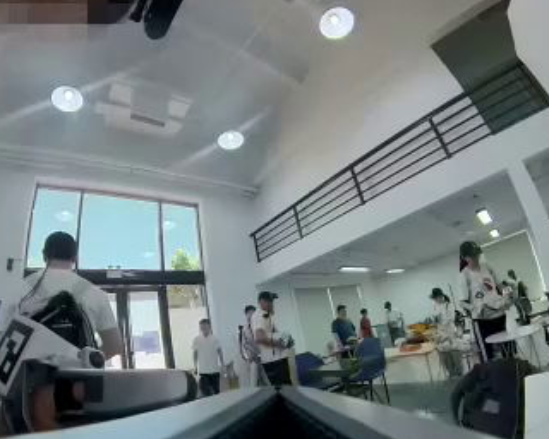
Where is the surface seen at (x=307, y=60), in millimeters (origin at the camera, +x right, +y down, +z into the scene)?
(583, -2911, 4471)

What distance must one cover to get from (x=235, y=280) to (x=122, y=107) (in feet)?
13.094

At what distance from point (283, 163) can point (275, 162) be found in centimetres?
26.0

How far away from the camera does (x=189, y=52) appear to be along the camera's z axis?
3816 millimetres

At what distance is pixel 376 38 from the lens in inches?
162.46

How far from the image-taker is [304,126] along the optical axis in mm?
5444

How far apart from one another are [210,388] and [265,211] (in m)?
3.949

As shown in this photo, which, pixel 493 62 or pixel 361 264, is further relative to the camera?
pixel 361 264

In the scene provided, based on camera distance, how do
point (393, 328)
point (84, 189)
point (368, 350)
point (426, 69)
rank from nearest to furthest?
point (368, 350)
point (426, 69)
point (84, 189)
point (393, 328)

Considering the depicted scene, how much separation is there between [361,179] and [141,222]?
4297 millimetres

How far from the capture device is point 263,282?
5.685 metres

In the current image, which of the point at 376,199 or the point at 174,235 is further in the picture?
the point at 174,235

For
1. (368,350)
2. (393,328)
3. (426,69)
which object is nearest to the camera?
(368,350)

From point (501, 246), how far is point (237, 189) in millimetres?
6579

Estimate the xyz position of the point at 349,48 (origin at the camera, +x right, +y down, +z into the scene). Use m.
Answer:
(1.315, -3.156, 4.339)

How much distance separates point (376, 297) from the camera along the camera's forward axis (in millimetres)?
6308

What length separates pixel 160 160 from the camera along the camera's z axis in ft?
17.127

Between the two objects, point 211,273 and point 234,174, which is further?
point 234,174

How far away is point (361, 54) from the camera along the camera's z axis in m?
4.391

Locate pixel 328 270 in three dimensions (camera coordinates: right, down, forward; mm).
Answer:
(1233, 1136, 5734)

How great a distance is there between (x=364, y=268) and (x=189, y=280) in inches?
155.23

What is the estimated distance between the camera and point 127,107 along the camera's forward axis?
13.315 ft

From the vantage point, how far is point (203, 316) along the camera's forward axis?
4971 mm
